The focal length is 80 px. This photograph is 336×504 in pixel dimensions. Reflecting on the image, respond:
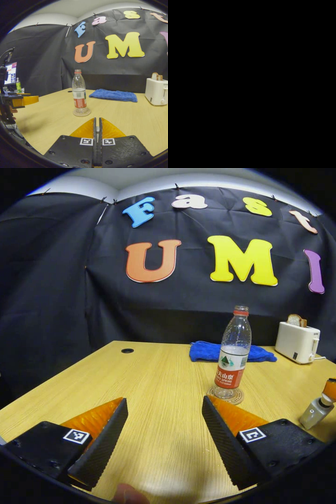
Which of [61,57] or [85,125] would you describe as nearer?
[85,125]

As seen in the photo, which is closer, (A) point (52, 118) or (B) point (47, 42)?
(A) point (52, 118)

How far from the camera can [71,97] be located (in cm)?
61.3

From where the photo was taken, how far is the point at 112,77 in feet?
2.134

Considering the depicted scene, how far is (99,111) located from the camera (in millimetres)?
342

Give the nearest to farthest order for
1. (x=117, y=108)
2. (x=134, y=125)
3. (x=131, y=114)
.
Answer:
1. (x=134, y=125)
2. (x=131, y=114)
3. (x=117, y=108)

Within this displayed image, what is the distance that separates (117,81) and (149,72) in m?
0.308

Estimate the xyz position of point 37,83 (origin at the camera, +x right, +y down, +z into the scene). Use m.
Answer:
(-0.666, -0.011, 0.896)

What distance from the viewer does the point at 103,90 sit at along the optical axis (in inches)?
26.39

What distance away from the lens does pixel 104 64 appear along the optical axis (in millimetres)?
698

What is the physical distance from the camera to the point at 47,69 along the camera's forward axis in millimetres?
992

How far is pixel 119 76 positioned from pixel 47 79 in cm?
93.8

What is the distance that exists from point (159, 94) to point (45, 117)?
0.611m

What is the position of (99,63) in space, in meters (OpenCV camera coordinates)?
(0.150, -0.239, 0.735)

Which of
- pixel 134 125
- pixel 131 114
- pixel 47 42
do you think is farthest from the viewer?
pixel 47 42

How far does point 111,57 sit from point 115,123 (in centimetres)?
63.4

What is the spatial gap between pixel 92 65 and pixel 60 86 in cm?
63.0

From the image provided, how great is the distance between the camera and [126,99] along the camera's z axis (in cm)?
42.5

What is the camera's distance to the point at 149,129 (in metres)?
0.127

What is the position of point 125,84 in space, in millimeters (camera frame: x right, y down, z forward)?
(361, 7, 585)

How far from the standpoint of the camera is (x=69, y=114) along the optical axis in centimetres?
33.6

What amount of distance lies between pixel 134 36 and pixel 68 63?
2.944 feet

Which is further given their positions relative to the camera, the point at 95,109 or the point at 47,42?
the point at 47,42
